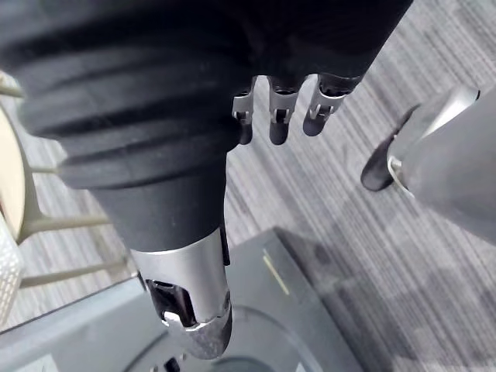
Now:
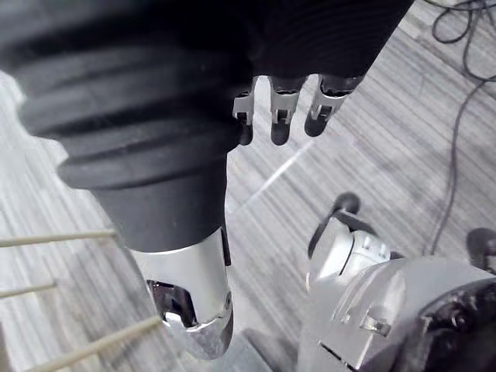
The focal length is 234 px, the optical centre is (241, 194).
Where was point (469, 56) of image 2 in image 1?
out of view
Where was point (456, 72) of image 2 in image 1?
out of view
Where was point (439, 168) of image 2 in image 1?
out of view
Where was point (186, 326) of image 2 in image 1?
on the gripper
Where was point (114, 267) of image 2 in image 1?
hidden
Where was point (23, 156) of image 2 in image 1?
hidden
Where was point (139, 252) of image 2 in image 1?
on the gripper
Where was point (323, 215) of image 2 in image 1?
[402, 113]
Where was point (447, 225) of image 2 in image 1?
out of view
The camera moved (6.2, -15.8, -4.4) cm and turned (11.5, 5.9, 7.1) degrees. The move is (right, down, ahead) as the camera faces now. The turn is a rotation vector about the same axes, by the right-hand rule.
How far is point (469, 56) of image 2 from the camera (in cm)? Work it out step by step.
In image 1: out of view, so can't triangulate
Estimated depth ≈ 50.7 cm
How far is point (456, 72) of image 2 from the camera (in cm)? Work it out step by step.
In image 1: out of view, so can't triangulate
Estimated depth ≈ 51.6 cm
